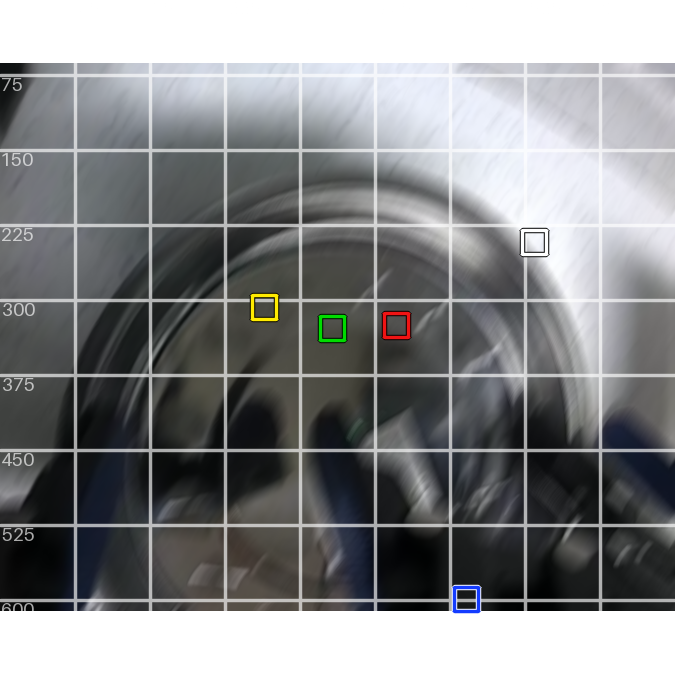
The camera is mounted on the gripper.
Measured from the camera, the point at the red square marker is 6.1 inches away.
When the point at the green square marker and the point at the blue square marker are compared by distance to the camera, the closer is the point at the blue square marker.
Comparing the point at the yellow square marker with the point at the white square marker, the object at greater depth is the point at the white square marker.
